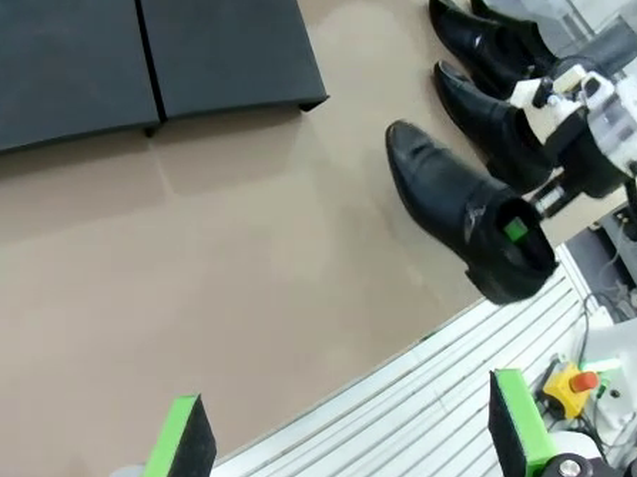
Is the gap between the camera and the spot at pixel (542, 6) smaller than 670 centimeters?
yep
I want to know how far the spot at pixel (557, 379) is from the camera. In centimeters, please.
Maybe 82.9 centimeters.
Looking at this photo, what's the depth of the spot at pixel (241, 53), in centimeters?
I'd say 57.4 centimeters.
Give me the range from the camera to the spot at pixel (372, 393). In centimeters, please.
About 71.5 centimeters from the camera.
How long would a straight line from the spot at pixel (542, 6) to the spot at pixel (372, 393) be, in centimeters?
369.9 centimeters
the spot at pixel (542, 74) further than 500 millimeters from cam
yep
